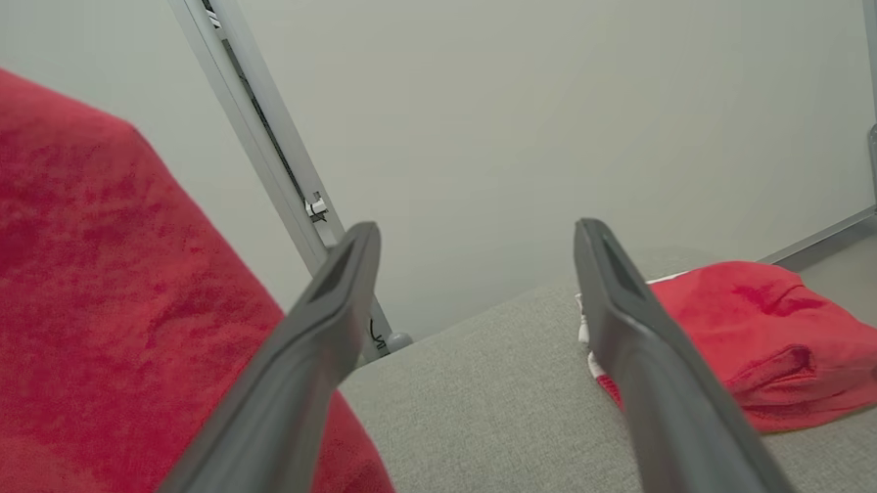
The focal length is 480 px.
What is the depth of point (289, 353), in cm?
7.2
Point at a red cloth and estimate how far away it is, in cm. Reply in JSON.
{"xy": [808, 365], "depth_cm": 25.2}
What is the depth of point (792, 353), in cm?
25.2
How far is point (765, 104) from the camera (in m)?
0.806
